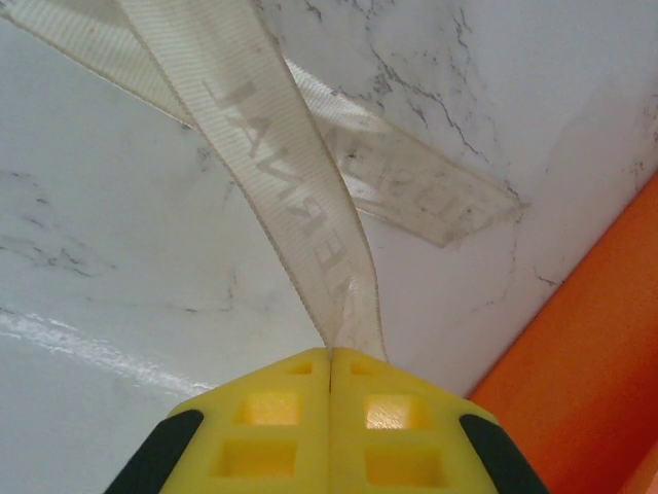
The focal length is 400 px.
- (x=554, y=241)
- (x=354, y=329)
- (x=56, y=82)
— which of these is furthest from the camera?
(x=554, y=241)

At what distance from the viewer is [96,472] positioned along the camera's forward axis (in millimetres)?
112

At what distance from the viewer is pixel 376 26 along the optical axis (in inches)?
3.83

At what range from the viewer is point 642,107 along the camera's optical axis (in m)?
0.142

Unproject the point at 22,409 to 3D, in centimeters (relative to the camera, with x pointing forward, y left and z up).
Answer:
(9.8, 7.5, -4.0)

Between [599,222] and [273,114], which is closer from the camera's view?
[273,114]

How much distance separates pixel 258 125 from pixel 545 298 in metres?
0.132

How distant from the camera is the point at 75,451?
0.351 feet

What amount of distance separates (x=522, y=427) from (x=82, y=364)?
0.145 meters

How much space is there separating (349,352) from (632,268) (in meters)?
0.125

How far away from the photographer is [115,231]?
9.2cm

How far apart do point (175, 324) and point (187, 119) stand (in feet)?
0.170

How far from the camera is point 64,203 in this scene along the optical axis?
86 millimetres

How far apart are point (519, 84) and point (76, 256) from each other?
12.8cm

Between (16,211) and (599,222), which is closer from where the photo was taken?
(16,211)

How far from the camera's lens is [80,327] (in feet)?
0.316

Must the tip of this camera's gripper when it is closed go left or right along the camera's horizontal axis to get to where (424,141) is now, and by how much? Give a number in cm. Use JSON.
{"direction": "right", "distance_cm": 2.6}

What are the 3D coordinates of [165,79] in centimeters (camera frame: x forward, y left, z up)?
(8.4, 3.4, 3.5)

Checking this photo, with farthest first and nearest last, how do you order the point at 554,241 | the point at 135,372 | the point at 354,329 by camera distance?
the point at 554,241
the point at 354,329
the point at 135,372

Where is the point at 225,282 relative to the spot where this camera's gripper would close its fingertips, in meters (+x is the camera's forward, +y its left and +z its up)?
(0.011, 0.028, 0.020)

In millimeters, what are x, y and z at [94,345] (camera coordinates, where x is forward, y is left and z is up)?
(99, 58, -25)

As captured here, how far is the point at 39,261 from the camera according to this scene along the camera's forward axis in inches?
3.47

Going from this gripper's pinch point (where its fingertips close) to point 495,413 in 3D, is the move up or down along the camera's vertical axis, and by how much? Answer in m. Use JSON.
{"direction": "down", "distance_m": 0.035}

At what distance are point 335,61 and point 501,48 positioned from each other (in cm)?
5.1

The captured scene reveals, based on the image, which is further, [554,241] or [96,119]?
[554,241]

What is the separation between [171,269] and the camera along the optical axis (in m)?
0.100

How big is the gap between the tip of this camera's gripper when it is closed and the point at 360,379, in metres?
0.020
